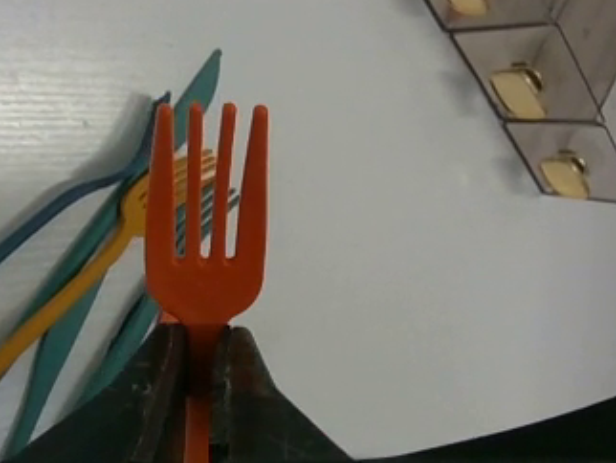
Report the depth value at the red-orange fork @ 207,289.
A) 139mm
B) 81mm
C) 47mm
A) 139mm
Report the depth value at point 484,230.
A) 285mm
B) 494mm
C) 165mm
B) 494mm
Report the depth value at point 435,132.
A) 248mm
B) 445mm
B) 445mm
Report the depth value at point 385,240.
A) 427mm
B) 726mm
A) 427mm
